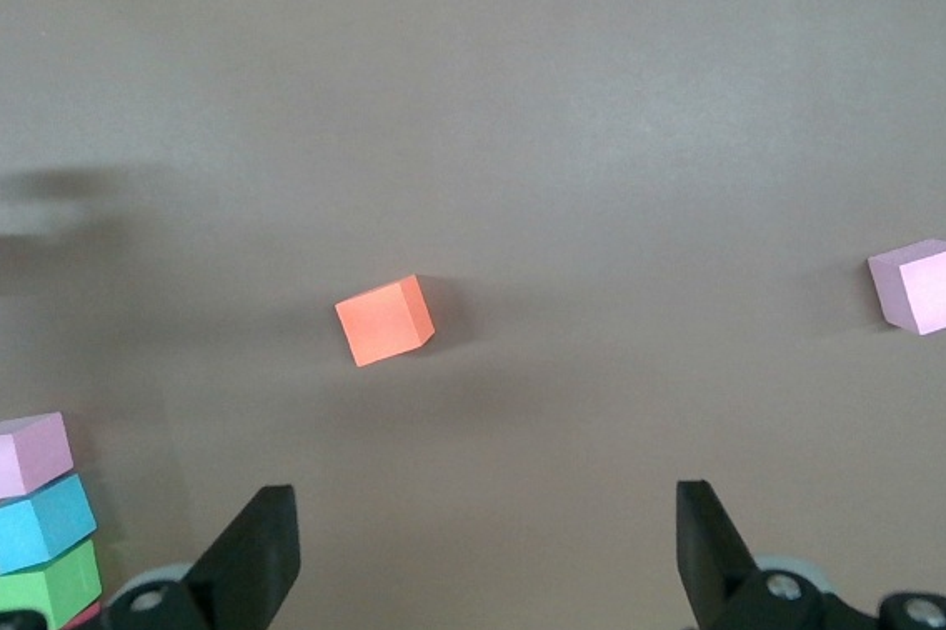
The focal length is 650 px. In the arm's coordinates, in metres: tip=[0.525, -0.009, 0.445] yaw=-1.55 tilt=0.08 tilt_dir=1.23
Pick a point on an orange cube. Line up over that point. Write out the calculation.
Orange cube: at (385, 319)
Where the gripper would land: (553, 278)
Offset right in the image ~ -0.144 m
Offset up in the image ~ -0.028 m
Image right, in the arm's axes = (cos(yaw), sin(yaw)) = (cos(-1.55), sin(-1.55)) = (0.021, -1.000)
Image up, in the arm's axes = (-sin(yaw), cos(yaw)) = (1.000, 0.021)
Move = offset right * image right + offset up * image up = -0.144 * (0.021, -1.000) + (-0.028) * (1.000, 0.021) = (-0.031, 0.143) m
New position = tip + move = (0.525, -0.009) + (-0.031, 0.143) = (0.494, 0.134) m
Distance to move = sqrt((-0.031)**2 + 0.143**2) = 0.146 m
Lined up before the move (within 0.02 m)? 0.146 >= 0.02, so no
